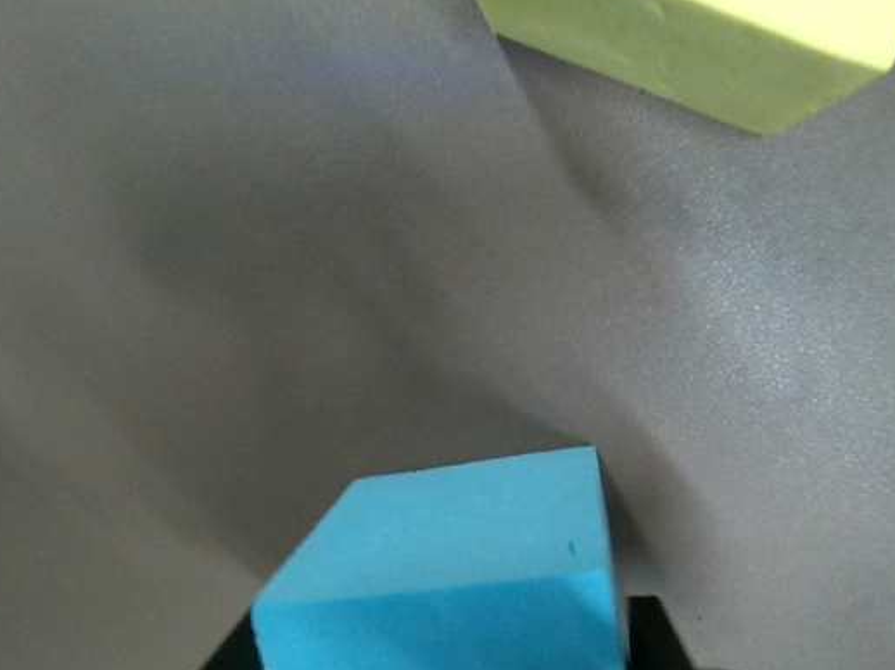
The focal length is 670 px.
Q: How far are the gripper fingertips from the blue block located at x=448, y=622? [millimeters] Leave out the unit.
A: 67
